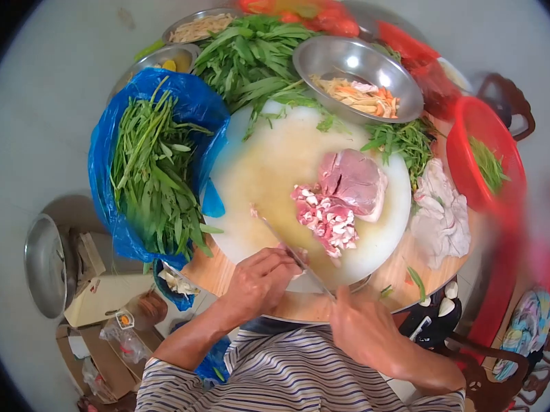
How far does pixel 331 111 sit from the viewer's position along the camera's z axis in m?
0.400

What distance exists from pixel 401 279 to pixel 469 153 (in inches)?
12.66

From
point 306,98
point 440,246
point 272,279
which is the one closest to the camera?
point 272,279

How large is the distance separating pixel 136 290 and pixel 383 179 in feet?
5.820

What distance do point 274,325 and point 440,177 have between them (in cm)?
51.9

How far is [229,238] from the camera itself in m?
0.362

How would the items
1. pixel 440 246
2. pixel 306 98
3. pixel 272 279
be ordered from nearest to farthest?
pixel 272 279 < pixel 440 246 < pixel 306 98

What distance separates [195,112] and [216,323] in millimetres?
378

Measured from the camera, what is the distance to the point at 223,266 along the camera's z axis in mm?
385

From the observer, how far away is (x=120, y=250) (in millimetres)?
303

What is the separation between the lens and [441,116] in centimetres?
45.8

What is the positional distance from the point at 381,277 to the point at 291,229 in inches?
8.34

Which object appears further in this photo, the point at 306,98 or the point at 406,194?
the point at 306,98

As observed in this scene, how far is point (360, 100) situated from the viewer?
388 millimetres

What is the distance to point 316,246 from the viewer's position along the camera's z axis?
35.3 cm

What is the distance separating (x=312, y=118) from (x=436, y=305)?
87.6 centimetres

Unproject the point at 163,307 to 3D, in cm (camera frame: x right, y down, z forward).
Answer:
(-64.3, 56.5, 97.5)

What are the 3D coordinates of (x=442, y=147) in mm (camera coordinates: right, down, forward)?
(462, -167, 437)

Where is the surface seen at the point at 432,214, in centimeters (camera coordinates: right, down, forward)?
(33.1, 1.5, 35.5)

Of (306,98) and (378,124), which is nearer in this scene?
(378,124)

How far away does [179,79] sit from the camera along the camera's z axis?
310 millimetres

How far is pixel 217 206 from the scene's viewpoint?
1.212 ft

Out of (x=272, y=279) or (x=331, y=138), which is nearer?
(x=272, y=279)
